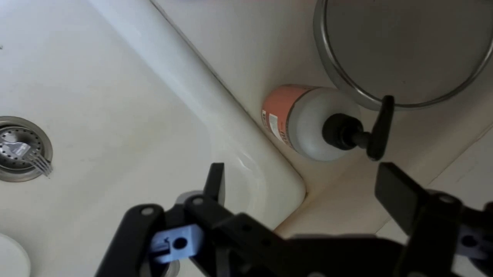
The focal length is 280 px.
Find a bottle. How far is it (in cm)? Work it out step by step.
Position in the image: (310, 114)
Edge pixels: (320, 161), (330, 88)
Size in pixels = sqrt((330 - 320)^2 + (161 - 88)^2) = 74 px
Actual size ≈ 6.4 cm
Distance from the camera = focal length * actual size / size in pixels = 280 * 6.4 / 74 = 24.2 cm
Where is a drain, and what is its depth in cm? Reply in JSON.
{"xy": [19, 130], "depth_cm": 46.6}
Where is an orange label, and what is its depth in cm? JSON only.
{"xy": [285, 95], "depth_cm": 28.9}
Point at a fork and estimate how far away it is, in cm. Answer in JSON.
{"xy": [21, 149], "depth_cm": 47.4}
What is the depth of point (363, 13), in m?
0.316
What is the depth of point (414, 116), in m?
0.378
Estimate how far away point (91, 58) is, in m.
0.459
